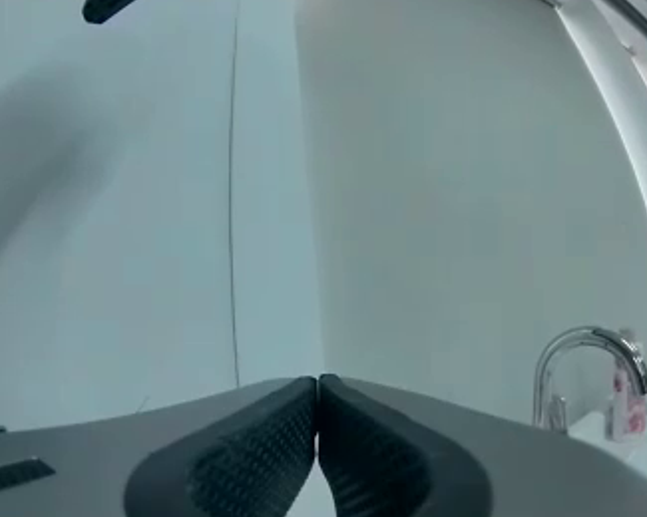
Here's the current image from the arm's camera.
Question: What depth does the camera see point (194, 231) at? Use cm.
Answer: 31.1

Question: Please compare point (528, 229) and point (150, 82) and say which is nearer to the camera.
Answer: point (150, 82)

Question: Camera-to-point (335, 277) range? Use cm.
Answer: 55.0

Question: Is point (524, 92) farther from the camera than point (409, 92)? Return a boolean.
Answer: True

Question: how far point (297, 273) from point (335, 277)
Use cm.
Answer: 22.9

